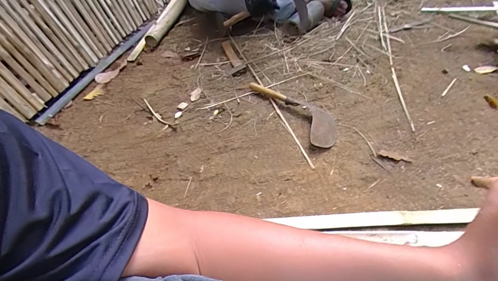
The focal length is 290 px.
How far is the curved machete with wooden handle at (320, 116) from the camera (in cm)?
98.6
